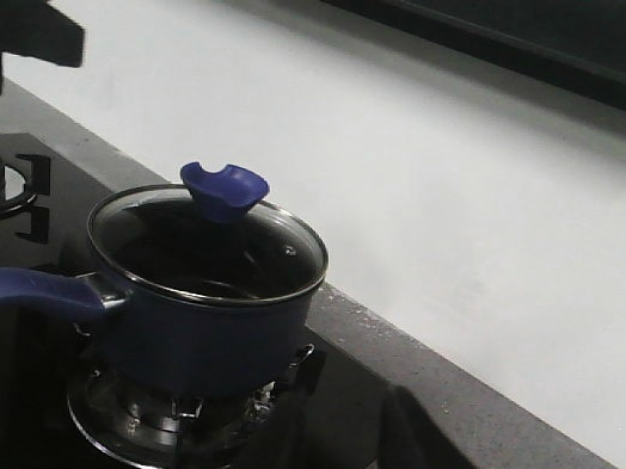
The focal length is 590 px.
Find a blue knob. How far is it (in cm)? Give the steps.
Pixel: (223, 192)
Opposite edges: (190, 192), (264, 196)
Size in the image = √((264 - 190)² + (196 - 192)²) = 74 px
True size ≈ 4.9 cm
Distance = focal length × true size / size in the image = 590 × 4.9 / 74 = 39.1 cm
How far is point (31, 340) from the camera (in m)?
0.489
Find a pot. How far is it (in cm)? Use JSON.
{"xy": [196, 328], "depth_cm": 36.2}
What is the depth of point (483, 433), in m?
0.549
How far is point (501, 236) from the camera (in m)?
0.566
